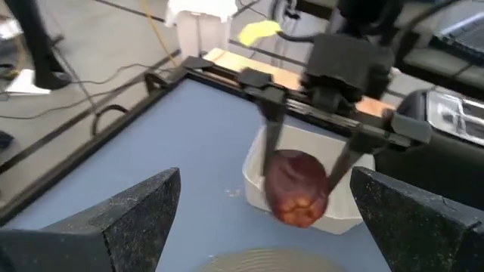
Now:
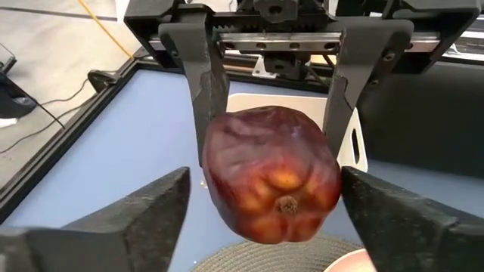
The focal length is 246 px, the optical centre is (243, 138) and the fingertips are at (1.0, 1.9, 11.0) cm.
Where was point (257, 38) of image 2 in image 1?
[309, 109]
